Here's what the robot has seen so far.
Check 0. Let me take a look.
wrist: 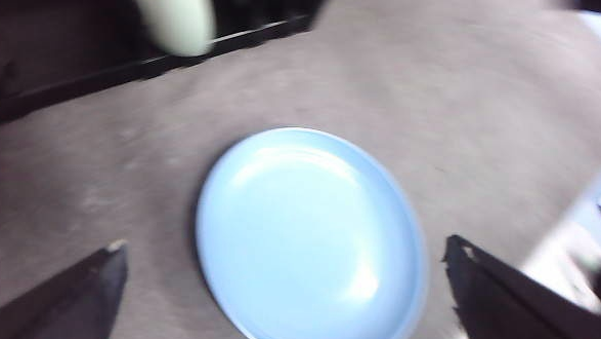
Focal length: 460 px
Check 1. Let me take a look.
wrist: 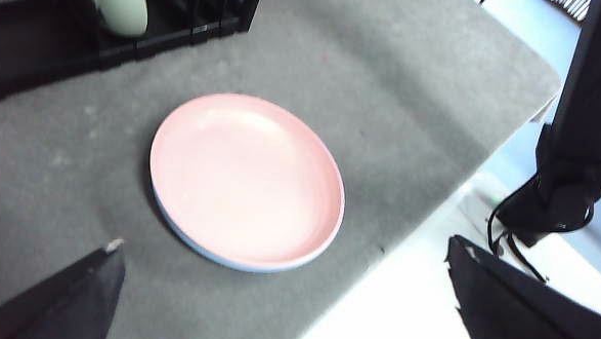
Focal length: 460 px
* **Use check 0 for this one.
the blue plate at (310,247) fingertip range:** 28.3 cm
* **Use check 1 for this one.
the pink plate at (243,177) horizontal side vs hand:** left
